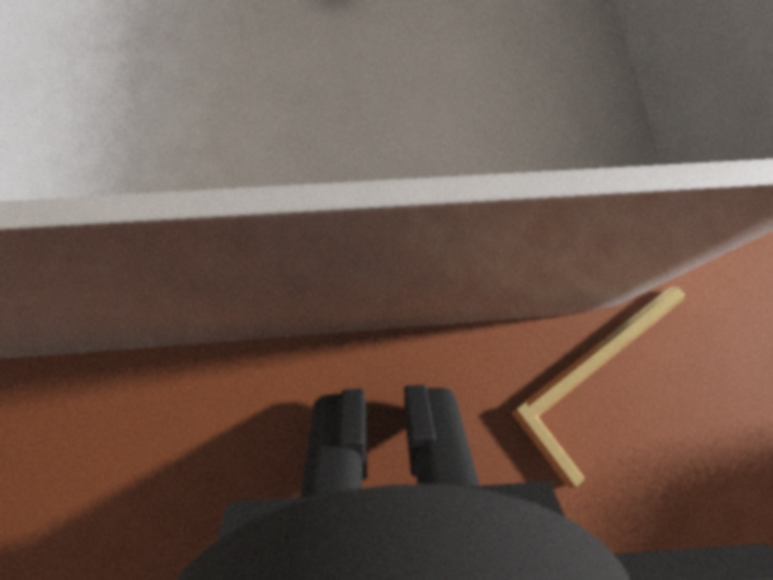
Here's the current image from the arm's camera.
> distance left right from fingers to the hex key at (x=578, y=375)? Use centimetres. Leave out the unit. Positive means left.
-5.2
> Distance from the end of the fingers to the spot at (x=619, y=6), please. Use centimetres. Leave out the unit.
15.5
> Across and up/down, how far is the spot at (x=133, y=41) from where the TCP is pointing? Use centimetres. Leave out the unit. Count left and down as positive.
7.6, -8.4
